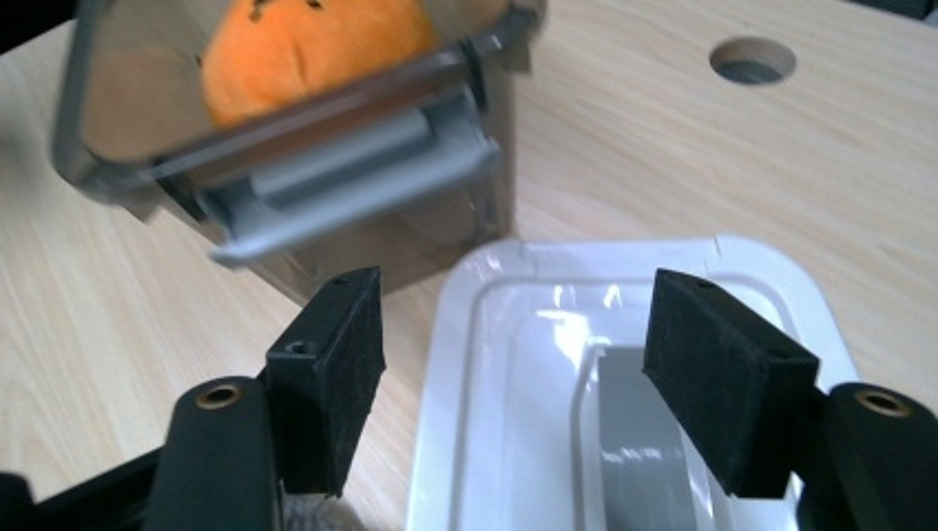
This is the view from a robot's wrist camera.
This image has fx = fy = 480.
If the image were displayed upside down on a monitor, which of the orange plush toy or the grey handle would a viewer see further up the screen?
the grey handle

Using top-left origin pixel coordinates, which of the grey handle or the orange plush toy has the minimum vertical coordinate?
the orange plush toy

